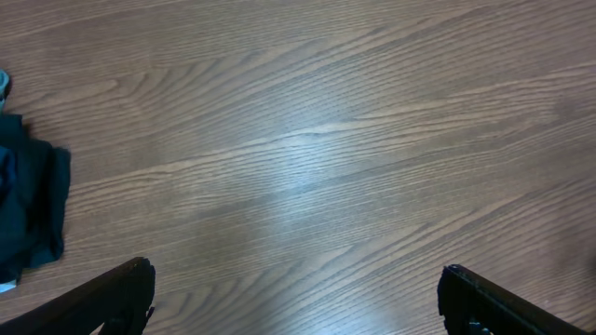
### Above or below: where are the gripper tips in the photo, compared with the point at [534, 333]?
above

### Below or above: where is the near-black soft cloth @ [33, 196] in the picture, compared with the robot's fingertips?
above

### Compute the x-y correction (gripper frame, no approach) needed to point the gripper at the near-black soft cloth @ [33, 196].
left: 0.280 metres, down: 0.094 metres

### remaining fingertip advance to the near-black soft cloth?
around 0.199 metres

